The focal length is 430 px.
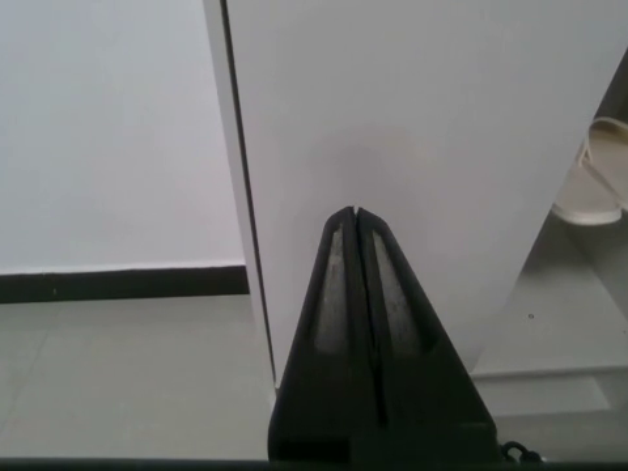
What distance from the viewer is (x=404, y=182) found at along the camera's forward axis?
0.312m

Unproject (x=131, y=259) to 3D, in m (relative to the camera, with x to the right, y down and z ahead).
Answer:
(-0.304, 0.041, 0.722)

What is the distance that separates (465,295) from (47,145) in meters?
0.557

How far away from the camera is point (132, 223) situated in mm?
673

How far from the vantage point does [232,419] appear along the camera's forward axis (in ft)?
2.061

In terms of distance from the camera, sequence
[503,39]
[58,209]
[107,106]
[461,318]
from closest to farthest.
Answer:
[503,39] < [461,318] < [107,106] < [58,209]

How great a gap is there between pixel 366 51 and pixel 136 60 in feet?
1.219

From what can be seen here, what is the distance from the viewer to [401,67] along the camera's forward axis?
25.5 cm

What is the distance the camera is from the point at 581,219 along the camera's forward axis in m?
0.394

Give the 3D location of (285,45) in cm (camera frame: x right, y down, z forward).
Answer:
(-1.6, -10.6, 24.1)

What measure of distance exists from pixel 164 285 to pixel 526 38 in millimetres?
666

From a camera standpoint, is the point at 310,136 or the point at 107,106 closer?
the point at 310,136

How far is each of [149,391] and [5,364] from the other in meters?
0.248

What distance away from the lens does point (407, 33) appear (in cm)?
24.2

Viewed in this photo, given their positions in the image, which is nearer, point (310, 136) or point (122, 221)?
point (310, 136)

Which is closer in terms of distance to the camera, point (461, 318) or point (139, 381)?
point (461, 318)

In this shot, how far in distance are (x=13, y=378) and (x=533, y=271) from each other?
81.5 centimetres

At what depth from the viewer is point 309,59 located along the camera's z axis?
248mm

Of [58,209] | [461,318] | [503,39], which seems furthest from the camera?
[58,209]

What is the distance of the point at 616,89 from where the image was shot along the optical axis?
55.5 centimetres

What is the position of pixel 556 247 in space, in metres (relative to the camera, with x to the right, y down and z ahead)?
(0.382, 0.020, 0.671)

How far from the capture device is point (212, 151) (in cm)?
59.8
